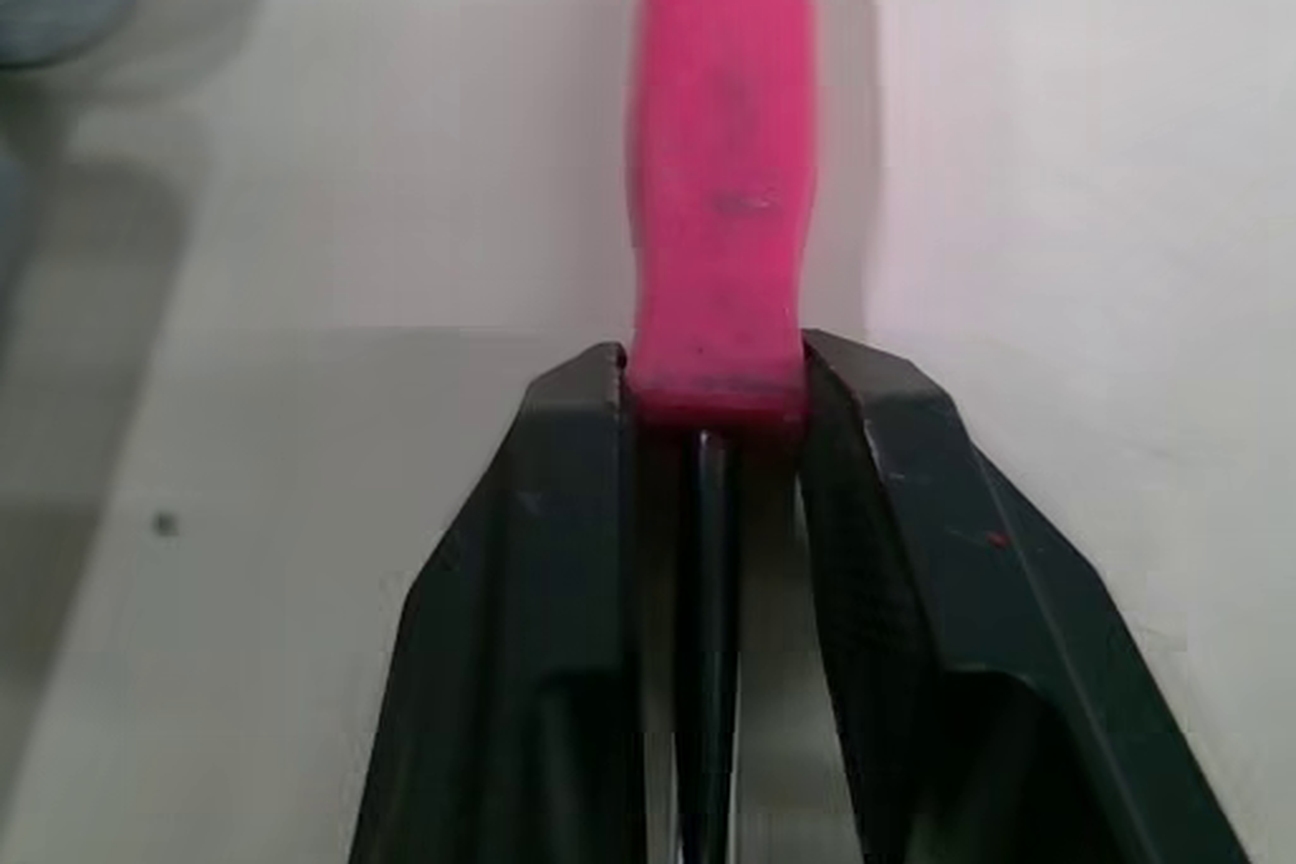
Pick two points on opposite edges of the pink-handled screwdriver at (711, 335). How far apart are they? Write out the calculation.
True size ≈ 1.4 cm
Edge pixels: (638, 334), (802, 337)
Size in pixels = √((802 − 638)² + (337 − 334)²) = 164 px
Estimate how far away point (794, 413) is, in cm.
8.4
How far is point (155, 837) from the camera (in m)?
0.08
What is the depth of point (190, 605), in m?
0.09
